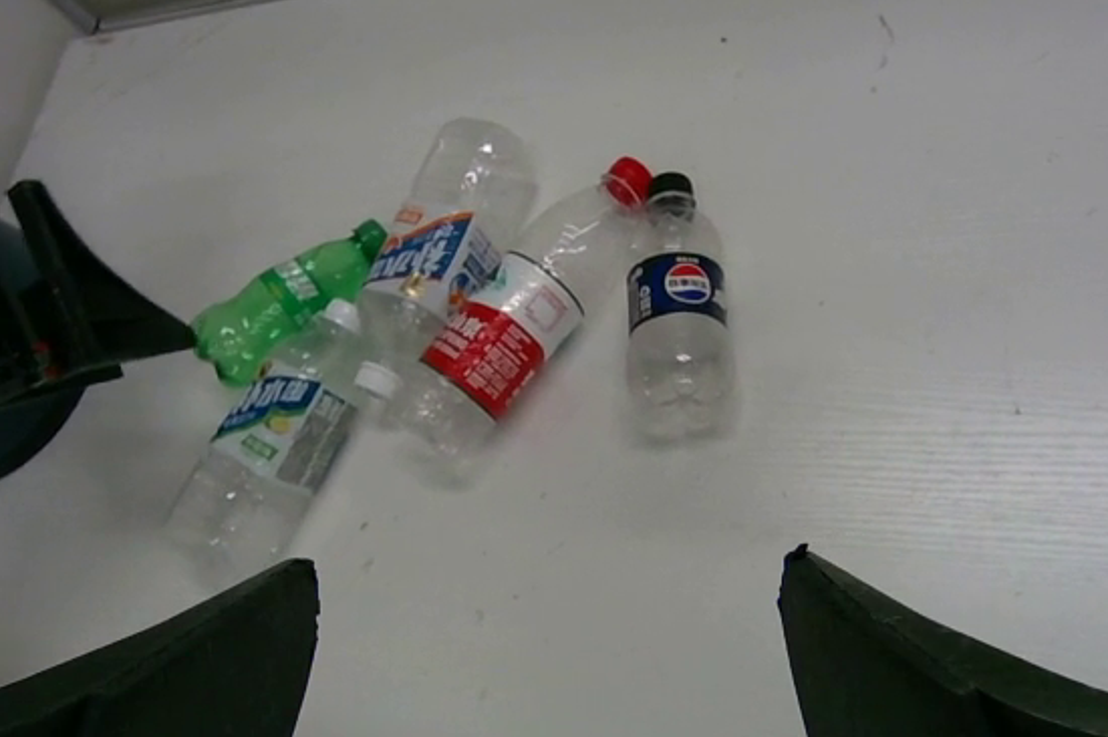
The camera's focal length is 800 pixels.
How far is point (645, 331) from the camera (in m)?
0.439
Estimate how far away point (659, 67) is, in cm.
56.1
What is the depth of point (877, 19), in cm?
51.3
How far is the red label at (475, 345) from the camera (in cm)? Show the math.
Actual size ≈ 5.9 cm
Opposite edges: (448, 324), (525, 385)
Apparent size = sqrt((525 - 448)^2 + (385 - 324)^2) = 98 px
Distance = focal length * actual size / apparent size = 800 * 5.9 / 98 = 48.2 cm
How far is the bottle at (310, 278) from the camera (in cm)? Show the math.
Actual size ≈ 15.3 cm
Opposite edges: (209, 362), (377, 224)
Apparent size = sqrt((377 - 209)^2 + (362 - 224)^2) = 217 px
Distance = focal length * actual size / apparent size = 800 * 15.3 / 217 = 56.4 cm
